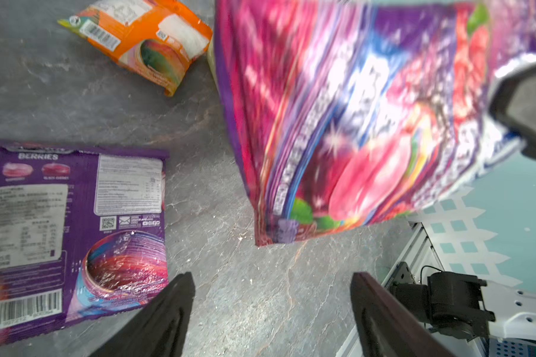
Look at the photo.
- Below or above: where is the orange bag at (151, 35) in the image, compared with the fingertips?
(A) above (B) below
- A
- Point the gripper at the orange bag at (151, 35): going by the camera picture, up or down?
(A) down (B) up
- B
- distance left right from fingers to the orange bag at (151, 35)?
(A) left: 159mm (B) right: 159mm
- A
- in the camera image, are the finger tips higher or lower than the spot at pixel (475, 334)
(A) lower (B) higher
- B
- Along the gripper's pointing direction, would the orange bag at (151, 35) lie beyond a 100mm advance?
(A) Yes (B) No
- A
